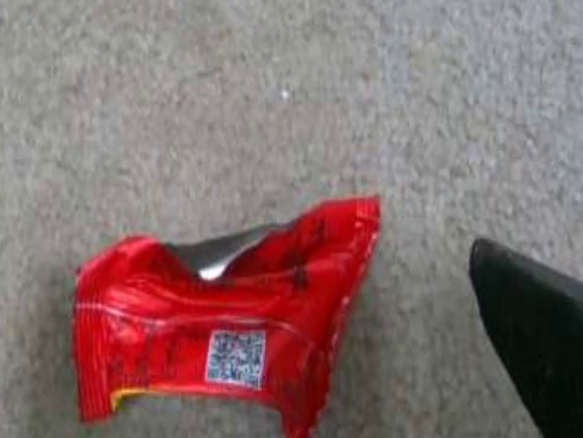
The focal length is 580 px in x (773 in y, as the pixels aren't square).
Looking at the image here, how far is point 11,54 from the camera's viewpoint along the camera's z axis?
5.81 inches

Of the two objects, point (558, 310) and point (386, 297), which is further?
point (386, 297)

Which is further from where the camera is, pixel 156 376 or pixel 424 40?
pixel 424 40

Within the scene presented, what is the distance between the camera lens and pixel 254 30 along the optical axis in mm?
157

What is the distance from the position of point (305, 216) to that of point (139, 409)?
2.03 inches

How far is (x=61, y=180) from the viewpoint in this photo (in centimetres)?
14.1

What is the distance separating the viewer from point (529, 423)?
143 millimetres

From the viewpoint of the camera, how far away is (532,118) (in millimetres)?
159

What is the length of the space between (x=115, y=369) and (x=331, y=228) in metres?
0.06

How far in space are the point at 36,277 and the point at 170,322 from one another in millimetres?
36

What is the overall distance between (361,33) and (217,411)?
0.08 m

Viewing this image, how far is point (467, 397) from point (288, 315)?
0.144 feet

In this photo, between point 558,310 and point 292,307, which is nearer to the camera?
point 558,310

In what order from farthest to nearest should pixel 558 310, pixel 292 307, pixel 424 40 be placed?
1. pixel 424 40
2. pixel 292 307
3. pixel 558 310

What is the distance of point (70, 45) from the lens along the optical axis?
151 mm

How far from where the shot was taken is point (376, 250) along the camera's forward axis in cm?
14.8

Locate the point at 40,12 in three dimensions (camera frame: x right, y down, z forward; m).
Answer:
(-0.068, -0.042, 0.152)

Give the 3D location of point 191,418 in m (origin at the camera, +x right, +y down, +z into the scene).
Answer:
(-0.023, 0.035, 0.133)

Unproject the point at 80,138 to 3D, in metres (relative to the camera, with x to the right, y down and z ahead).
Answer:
(-0.054, -0.016, 0.144)

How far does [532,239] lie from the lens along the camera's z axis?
0.15 meters

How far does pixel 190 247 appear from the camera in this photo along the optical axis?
135 mm

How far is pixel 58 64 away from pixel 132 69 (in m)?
0.02

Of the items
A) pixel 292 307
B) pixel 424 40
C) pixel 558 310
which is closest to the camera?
pixel 558 310
